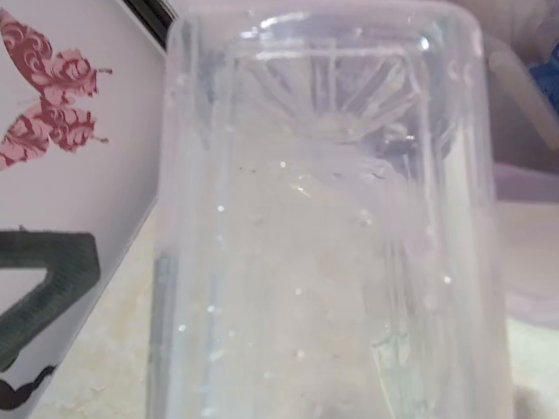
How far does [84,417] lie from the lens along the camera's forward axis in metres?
0.59

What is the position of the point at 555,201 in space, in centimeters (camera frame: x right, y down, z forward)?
(8.2, -0.2, 13.0)

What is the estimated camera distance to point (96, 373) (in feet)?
2.02

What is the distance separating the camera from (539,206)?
0.433 ft

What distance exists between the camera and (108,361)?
2.019 feet

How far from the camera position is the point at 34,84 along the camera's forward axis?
0.64 meters

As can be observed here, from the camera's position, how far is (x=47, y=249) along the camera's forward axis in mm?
158

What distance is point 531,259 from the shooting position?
0.14 metres

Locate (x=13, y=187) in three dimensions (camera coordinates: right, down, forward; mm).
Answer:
(-329, -25, 644)

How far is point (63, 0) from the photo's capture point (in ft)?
2.12

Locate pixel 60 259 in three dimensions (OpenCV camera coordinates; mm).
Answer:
(-67, 15, 156)

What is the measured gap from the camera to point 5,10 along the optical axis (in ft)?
1.98
